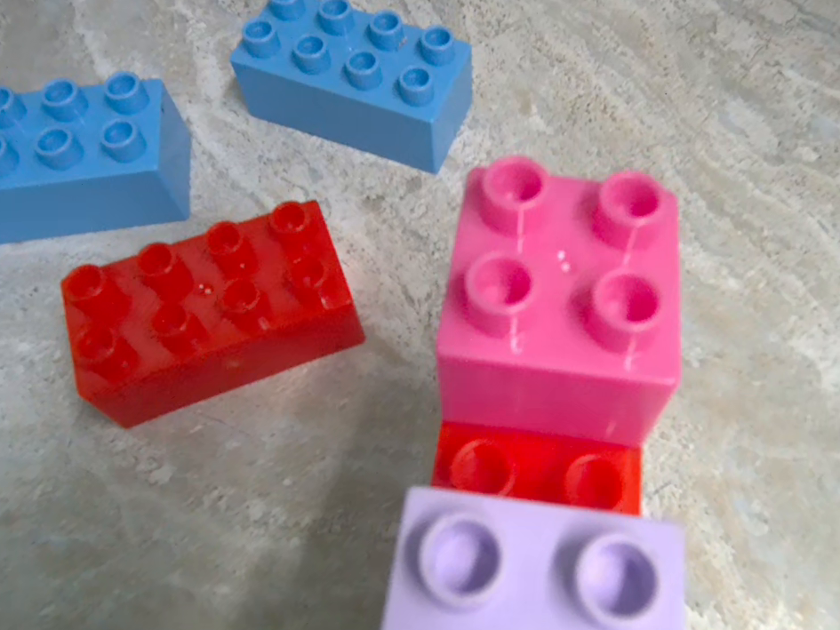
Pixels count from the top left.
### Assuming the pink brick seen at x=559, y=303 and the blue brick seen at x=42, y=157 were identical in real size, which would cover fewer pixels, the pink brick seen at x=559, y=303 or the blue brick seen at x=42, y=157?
the blue brick

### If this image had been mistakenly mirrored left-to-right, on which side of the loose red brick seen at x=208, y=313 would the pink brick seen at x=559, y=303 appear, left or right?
left

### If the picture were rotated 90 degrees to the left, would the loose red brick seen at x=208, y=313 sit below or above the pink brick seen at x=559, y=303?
below

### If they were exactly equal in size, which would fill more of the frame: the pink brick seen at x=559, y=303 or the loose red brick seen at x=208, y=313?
the pink brick

